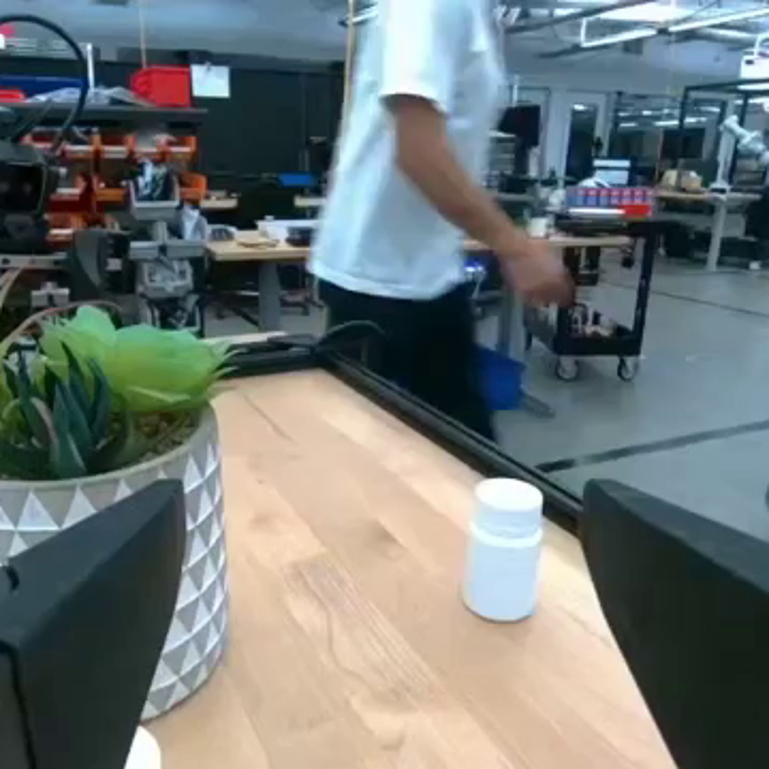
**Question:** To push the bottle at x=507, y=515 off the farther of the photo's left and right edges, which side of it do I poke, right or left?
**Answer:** Right.

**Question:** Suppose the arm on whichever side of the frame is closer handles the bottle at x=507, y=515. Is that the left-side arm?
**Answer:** No.

